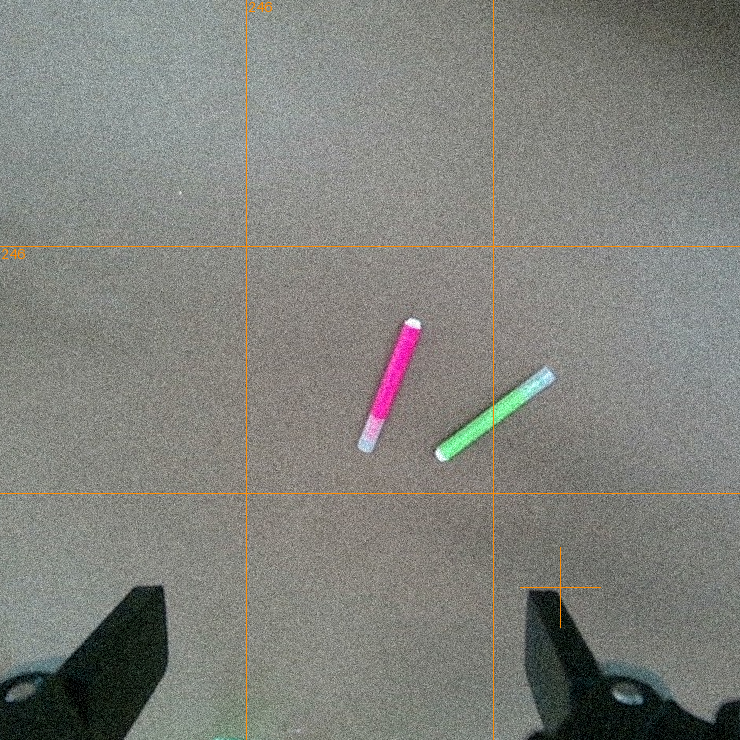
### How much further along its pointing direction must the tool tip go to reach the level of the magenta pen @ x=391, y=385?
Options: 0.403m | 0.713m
0.403m

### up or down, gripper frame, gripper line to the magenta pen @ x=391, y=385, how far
Up: 0.010m

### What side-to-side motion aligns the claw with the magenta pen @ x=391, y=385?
Right: 0.012m

